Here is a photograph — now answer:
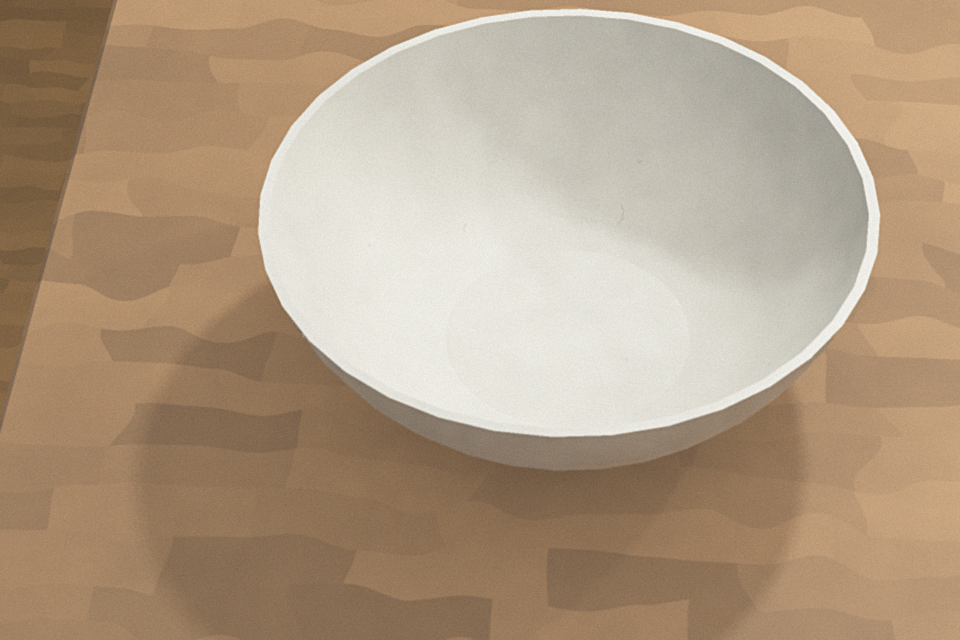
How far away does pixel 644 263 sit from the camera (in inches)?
31.47

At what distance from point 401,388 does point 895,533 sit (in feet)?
0.485

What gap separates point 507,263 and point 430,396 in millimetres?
63

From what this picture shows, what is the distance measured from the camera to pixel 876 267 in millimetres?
802

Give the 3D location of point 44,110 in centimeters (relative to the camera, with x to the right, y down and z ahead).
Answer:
(-37.2, -17.9, 220.2)

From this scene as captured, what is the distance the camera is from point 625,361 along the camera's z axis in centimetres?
77.1

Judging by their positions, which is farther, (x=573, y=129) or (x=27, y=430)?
(x=573, y=129)

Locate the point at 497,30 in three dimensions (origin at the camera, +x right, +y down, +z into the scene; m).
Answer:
(0.005, -0.090, 0.800)

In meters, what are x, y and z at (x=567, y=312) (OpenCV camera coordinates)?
(0.027, -0.002, 0.786)

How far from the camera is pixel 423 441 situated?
29.77 inches

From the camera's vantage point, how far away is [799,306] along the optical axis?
757 millimetres

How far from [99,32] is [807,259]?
5.206ft

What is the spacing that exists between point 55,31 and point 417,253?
5.052ft

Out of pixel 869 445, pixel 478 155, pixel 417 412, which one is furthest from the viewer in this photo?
pixel 478 155

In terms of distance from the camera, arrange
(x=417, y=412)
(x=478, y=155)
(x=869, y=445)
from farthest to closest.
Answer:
1. (x=478, y=155)
2. (x=869, y=445)
3. (x=417, y=412)

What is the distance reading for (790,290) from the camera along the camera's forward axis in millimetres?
765

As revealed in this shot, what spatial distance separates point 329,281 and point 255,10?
0.168 metres

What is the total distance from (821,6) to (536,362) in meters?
0.198

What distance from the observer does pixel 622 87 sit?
2.648 feet

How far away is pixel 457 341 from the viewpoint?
778 millimetres

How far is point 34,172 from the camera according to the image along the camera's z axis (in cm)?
214.7
